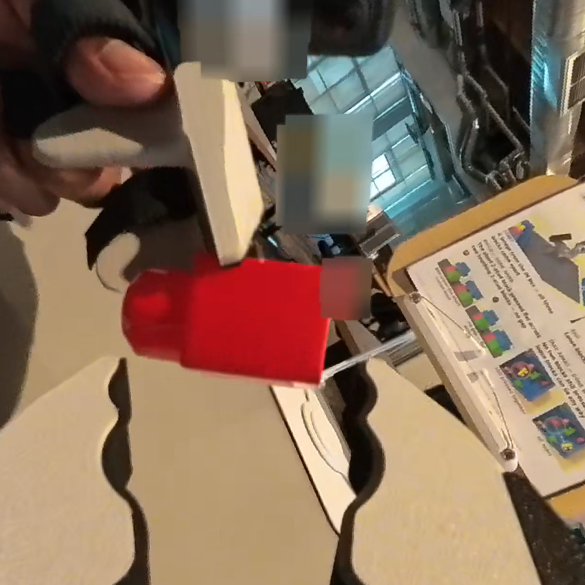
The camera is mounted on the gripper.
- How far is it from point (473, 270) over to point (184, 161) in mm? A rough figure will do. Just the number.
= 521
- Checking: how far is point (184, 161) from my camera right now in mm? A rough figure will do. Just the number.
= 149
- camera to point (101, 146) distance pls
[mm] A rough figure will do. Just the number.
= 148
